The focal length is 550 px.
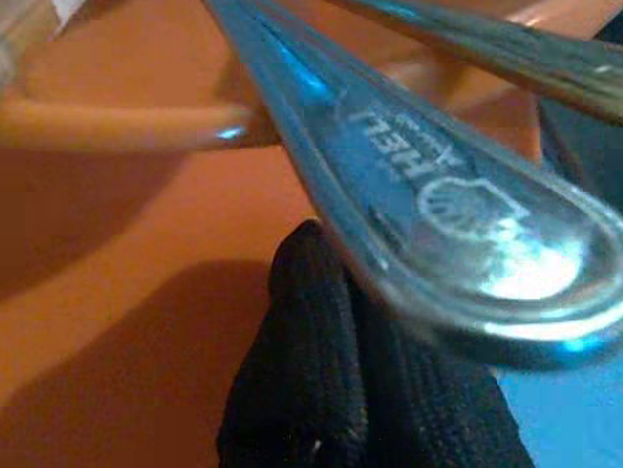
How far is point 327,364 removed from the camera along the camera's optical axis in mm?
62

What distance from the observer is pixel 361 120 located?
0.207 ft

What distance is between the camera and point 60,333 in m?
0.10

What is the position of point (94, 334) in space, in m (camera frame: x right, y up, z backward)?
(-0.042, -0.019, -0.104)

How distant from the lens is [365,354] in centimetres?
6.4

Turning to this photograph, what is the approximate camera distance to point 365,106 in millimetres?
64

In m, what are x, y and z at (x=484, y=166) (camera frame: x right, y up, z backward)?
(0.019, 0.007, -0.060)

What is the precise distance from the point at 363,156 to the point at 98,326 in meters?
0.07

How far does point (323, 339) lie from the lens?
0.06 meters

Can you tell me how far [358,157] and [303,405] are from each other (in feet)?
0.09

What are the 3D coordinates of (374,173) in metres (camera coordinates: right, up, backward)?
(0.007, 0.007, -0.059)

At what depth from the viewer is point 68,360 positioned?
0.331 feet

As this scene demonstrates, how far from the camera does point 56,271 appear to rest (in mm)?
108

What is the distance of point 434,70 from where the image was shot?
79 millimetres

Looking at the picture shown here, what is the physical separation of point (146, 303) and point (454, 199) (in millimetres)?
72
